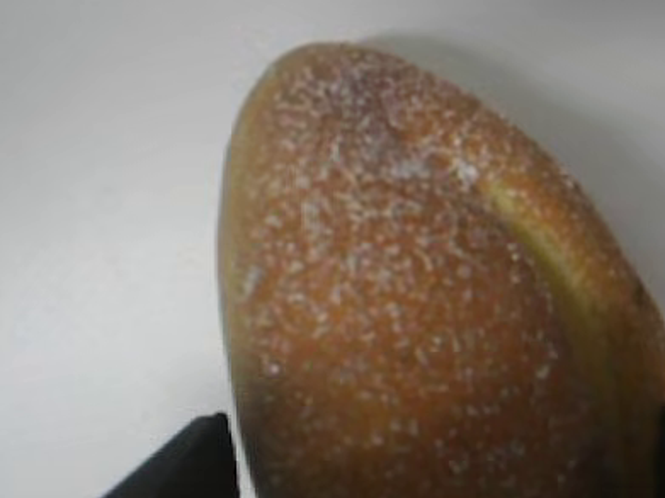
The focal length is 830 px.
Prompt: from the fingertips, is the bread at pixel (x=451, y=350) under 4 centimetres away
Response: Yes.

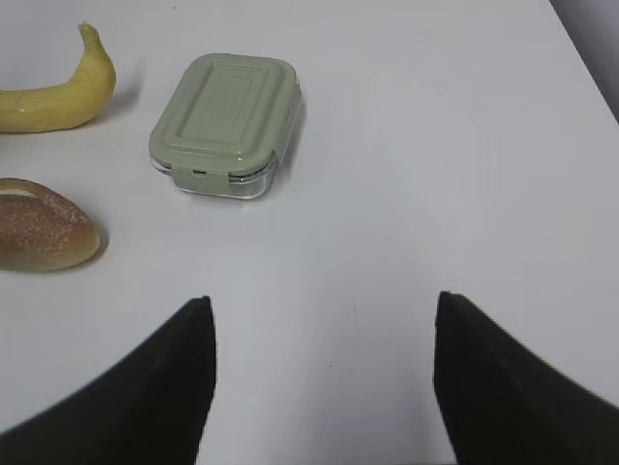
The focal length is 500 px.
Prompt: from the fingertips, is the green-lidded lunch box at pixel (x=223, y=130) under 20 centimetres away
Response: No.

